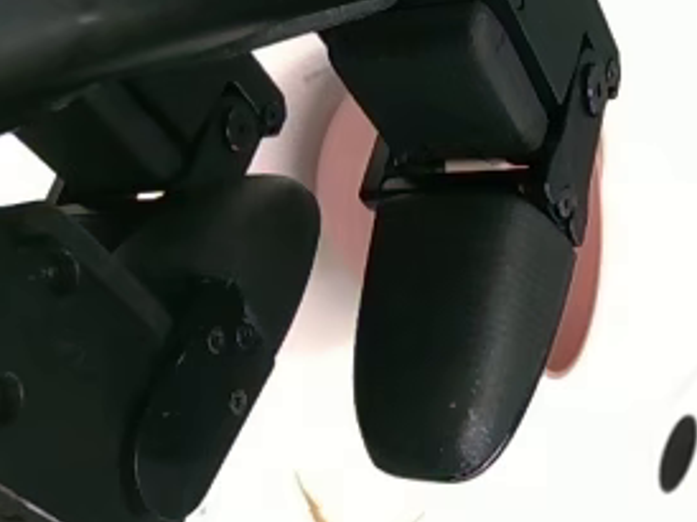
(1) does the camera sit more than 9.3 inches from the point at column 306, row 472
Yes or no?
Solution: yes
(2) Range to the point at column 690, row 296? Report lengths in inches. Reply in plain English.
Solution: In camera coordinates, the point at column 690, row 296 has a depth of 26.7 inches.
(3) The point at column 47, row 52 and the point at column 683, row 278: which is further from the camera? Reply in plain English.
Solution: Between the point at column 47, row 52 and the point at column 683, row 278, the greater distance from the camera belongs to the point at column 683, row 278.
(4) Find the distance between the point at column 75, row 311 and the camera. Report lengths in inches. Reply in plain English.
Solution: The camera sees the point at column 75, row 311 at a depth of 3.9 inches.
